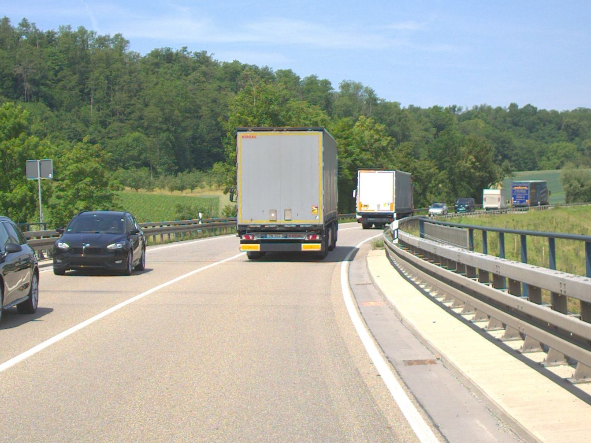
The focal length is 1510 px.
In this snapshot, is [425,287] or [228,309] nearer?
[228,309]

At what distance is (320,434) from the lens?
1047 cm

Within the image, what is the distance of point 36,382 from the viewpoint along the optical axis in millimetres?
13430

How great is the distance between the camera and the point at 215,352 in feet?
53.6

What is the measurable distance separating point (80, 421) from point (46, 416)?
0.35 metres

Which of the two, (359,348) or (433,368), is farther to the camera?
(359,348)

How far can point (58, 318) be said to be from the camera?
69.5 feet

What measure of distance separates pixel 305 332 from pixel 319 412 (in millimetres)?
7655

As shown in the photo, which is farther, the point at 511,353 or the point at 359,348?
the point at 359,348

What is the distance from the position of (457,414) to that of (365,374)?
2.89 meters

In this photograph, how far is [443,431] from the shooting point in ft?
35.3

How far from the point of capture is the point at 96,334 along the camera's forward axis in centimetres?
1870

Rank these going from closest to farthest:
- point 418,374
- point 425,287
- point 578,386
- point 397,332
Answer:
point 578,386, point 418,374, point 397,332, point 425,287

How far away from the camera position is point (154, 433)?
10.5 m

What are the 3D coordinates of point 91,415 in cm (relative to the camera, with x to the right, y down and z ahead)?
(-154, 145, 1132)

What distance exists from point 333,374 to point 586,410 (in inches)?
154

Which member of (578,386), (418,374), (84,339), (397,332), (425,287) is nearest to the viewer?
(578,386)

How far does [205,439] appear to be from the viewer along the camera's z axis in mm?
10102

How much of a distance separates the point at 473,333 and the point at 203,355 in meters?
3.48

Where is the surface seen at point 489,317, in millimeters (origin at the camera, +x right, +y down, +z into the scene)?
(2414, 1187, 18882)

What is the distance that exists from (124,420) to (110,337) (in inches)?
279

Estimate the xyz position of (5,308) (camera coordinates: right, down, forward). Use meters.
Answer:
(-3.78, 1.13, 19.55)

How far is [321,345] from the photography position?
17.4m
